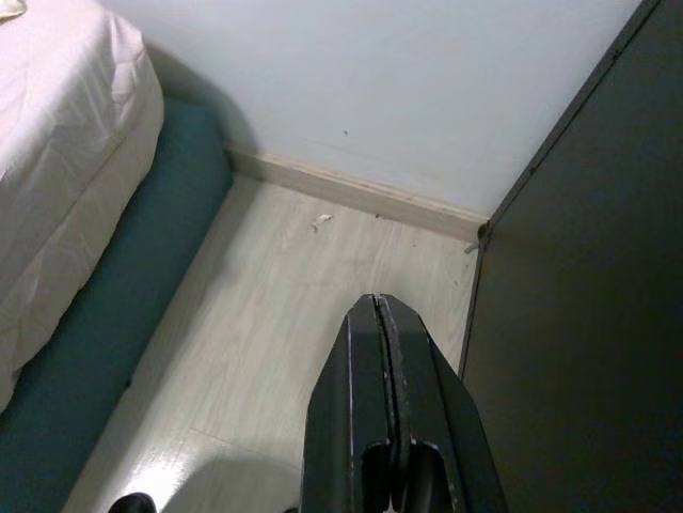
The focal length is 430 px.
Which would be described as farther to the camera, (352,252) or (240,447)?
(352,252)

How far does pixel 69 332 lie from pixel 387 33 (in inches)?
20.06

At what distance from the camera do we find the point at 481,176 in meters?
0.649

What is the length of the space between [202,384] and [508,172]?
563 mm

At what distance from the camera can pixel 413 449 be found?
6.5 centimetres

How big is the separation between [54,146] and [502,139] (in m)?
0.520

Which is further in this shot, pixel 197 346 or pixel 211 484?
pixel 197 346

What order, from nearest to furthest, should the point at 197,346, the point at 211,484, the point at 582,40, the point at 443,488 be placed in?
the point at 443,488 < the point at 582,40 < the point at 211,484 < the point at 197,346

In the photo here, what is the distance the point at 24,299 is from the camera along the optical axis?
1.445ft

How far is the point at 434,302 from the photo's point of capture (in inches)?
29.52

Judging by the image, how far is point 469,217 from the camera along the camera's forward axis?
2.431 ft

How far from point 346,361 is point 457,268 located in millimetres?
731

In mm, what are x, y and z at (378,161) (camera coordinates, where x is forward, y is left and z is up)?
(703, -58, 141)

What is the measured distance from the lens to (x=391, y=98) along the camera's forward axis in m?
0.573

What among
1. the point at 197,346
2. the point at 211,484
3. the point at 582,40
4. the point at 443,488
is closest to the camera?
the point at 443,488

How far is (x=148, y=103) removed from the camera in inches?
21.39

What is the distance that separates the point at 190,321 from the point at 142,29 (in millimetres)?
448

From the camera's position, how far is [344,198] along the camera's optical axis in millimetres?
811

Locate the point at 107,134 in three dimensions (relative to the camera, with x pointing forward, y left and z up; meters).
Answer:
(0.488, 0.266, 0.130)

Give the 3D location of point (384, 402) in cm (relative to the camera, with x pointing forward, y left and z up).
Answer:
(7.1, -0.7, -2.5)

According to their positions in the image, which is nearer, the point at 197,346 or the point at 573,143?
the point at 573,143

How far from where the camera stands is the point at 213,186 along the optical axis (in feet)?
2.540

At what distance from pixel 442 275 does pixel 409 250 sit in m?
0.074
